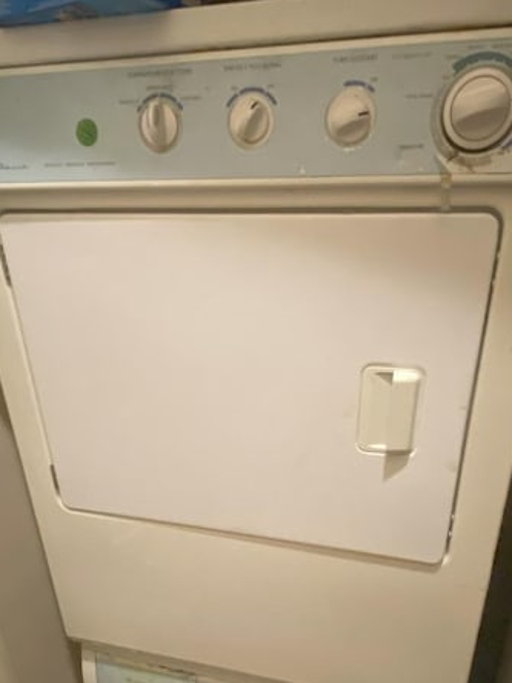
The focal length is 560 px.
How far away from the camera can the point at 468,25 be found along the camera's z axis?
54cm

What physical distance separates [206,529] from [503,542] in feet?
3.10

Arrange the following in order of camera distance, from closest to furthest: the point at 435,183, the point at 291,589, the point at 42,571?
the point at 435,183 → the point at 291,589 → the point at 42,571

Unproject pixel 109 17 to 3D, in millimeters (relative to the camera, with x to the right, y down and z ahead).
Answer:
(-143, -306, 636)

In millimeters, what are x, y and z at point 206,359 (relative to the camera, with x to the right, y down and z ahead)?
(-58, 28, 683)

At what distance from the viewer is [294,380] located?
0.65 metres

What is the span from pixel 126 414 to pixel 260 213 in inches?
12.2

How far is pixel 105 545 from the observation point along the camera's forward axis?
83 cm

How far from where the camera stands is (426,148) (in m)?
0.56

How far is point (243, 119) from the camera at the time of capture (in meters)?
0.60

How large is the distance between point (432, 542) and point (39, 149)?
64cm

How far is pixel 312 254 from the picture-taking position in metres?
0.62

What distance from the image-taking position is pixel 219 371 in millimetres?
681

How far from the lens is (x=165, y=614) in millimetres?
835

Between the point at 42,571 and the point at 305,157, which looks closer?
the point at 305,157

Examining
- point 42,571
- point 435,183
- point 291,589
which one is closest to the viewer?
point 435,183

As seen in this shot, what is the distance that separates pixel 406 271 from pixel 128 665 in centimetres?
84

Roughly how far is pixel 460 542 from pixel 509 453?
0.43 ft

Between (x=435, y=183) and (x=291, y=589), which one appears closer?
(x=435, y=183)

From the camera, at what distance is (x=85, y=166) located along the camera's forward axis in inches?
26.1

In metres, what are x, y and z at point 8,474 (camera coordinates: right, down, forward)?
(-0.41, 0.23, 0.92)

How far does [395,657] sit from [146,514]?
0.41 m

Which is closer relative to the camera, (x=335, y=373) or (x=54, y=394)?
(x=335, y=373)
